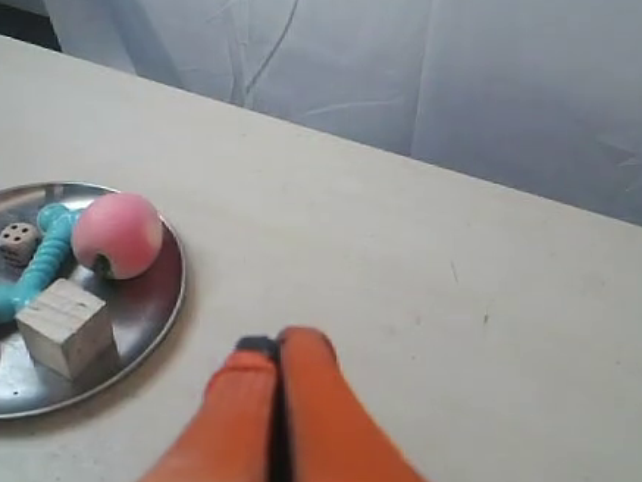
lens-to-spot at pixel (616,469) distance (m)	0.56
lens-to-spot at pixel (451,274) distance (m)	0.68
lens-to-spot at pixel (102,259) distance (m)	0.62
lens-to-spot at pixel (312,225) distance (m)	0.72
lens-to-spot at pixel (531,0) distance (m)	0.75
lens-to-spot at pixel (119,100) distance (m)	0.85
